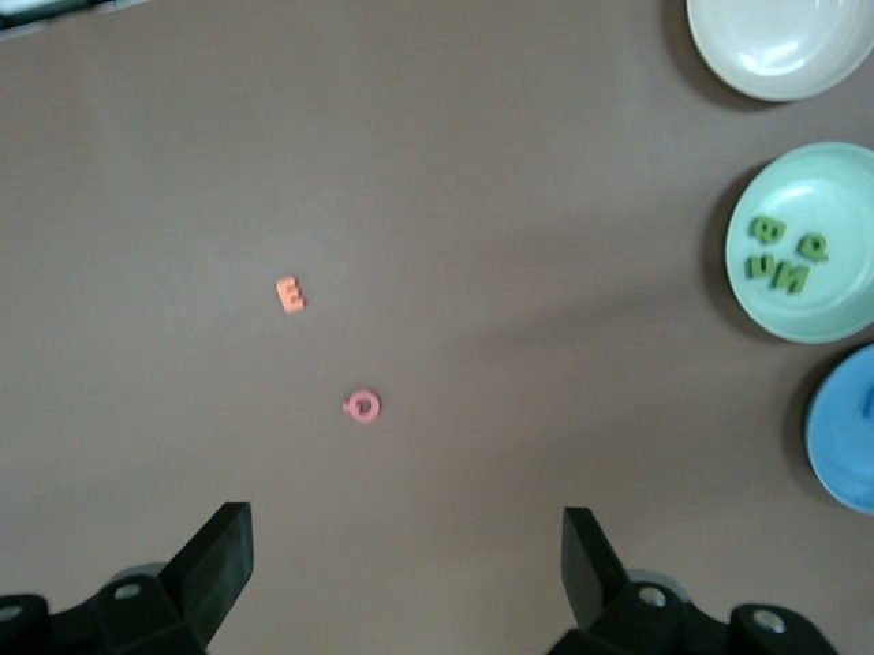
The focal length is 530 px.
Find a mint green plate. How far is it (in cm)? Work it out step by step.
Position in the image: (799, 242)
Edge pixels: (799, 149), (799, 341)
Size in pixels = 341 - 149 = 192 px
Physical size ≈ 19.6 cm
Distance from the camera = focal length · physical size / size in pixels = 530 · 19.6 / 192 = 54.1 cm
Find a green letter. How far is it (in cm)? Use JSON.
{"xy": [766, 228], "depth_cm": 54.5}
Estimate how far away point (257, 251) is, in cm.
54.3
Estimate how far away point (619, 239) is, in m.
0.55
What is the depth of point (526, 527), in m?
0.60
